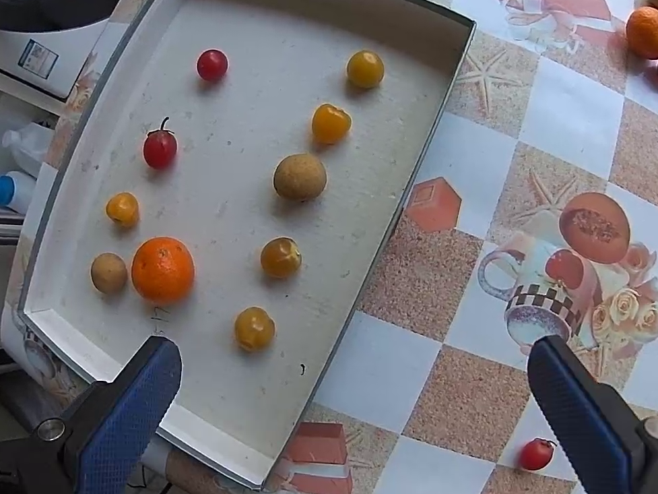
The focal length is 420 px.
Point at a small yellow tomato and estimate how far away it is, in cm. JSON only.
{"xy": [256, 329], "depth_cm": 21.7}
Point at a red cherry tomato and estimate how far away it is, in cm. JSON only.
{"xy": [159, 149], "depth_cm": 22.8}
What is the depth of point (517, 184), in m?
0.229
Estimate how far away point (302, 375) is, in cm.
22.8
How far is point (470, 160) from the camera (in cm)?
23.3
